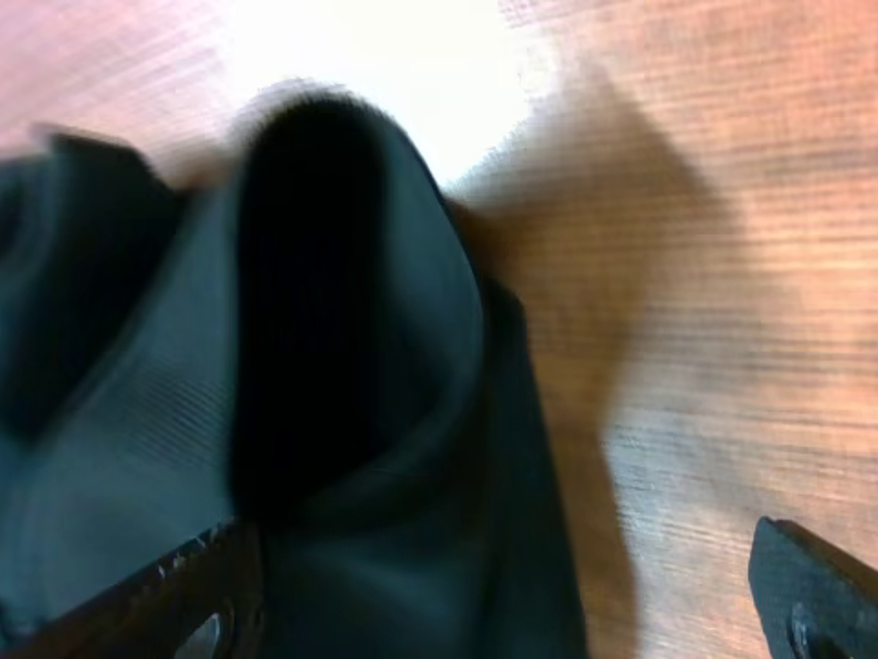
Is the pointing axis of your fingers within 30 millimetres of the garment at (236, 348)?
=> No.
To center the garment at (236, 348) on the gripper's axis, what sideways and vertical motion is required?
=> Left 49 millimetres; up 25 millimetres.
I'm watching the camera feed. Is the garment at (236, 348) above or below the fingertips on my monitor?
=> Above.
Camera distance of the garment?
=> 103 millimetres.
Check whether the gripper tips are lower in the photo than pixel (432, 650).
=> No.
